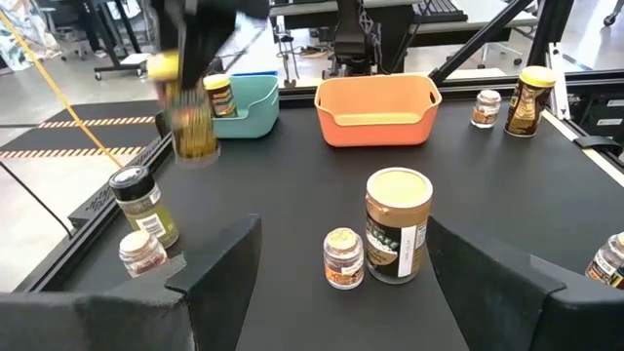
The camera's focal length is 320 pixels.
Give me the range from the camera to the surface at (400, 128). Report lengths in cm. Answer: Roughly 52.4 cm
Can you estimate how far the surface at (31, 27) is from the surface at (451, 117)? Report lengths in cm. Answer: Roughly 556.5 cm
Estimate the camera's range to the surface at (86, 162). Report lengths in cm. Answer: Roughly 229.4 cm
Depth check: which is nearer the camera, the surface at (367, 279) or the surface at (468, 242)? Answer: The surface at (468, 242)
